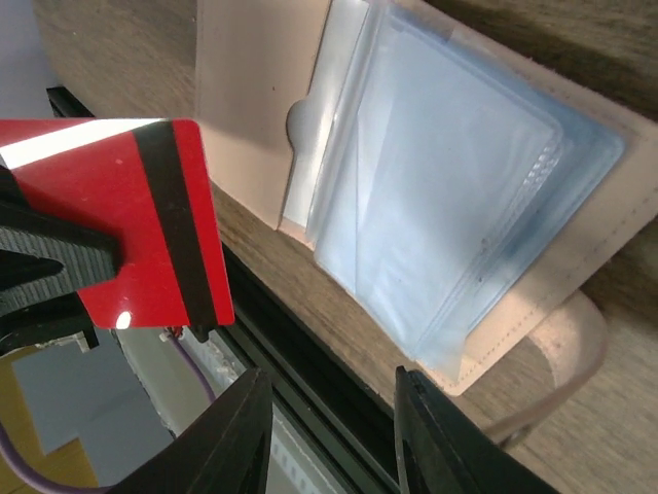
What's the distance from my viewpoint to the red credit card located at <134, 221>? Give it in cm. 12.3 centimeters
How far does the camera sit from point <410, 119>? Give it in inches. 4.2 inches
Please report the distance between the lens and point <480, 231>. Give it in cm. 10.1 centimeters
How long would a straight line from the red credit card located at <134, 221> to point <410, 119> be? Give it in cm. 8.8 centimeters
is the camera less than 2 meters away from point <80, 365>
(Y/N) N
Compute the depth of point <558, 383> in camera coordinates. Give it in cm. 11.3 centimeters
